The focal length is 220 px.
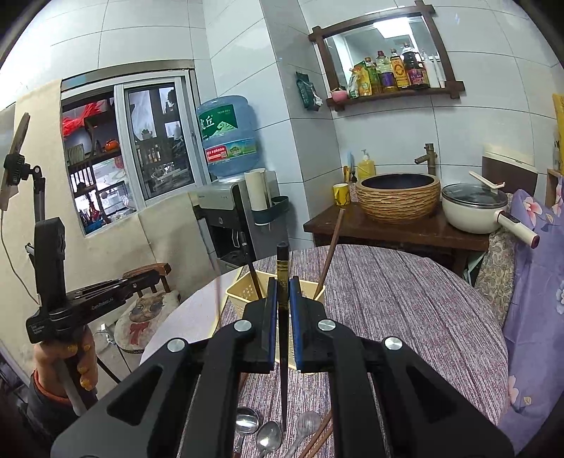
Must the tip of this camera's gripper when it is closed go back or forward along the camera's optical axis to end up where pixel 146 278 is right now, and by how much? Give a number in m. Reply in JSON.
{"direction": "forward", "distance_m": 0.079}

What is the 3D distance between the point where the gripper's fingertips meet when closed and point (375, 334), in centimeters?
32.2

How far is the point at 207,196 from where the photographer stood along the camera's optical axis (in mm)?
1006

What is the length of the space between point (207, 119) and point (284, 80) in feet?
1.306

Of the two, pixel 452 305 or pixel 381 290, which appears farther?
pixel 381 290

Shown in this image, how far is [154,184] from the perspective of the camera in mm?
987

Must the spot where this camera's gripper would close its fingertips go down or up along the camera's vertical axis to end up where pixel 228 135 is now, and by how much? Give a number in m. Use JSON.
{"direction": "up", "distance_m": 0.451}

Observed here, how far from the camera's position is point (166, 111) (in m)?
0.967

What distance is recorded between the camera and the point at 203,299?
1.849 feet

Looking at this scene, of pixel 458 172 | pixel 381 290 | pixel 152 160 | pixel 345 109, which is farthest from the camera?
pixel 345 109

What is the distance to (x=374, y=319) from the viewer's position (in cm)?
38.1

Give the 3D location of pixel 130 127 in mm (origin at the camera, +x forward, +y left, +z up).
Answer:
(812, 769, 513)

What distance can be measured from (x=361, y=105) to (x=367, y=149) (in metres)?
0.256

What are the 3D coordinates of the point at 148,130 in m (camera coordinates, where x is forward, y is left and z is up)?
(0.919, 0.719, 0.522)

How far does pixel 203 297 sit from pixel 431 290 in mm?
599

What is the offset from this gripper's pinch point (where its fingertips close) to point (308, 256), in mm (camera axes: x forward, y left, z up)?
(561, -85, -54)

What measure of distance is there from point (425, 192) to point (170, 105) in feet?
4.346

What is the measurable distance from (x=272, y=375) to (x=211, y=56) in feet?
5.135

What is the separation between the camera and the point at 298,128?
92.7 cm

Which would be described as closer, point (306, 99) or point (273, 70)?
point (273, 70)

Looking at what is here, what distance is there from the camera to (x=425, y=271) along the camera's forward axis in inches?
18.31

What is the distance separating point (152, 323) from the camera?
63.5 cm

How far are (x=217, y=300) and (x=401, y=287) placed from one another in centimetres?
47.4

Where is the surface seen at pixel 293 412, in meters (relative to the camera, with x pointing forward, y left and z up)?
(0.236, -0.018, -0.275)

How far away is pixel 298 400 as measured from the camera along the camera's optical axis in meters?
0.256

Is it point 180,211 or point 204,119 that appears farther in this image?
point 180,211

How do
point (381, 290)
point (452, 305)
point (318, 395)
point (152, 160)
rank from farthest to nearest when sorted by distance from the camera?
point (152, 160) → point (381, 290) → point (452, 305) → point (318, 395)
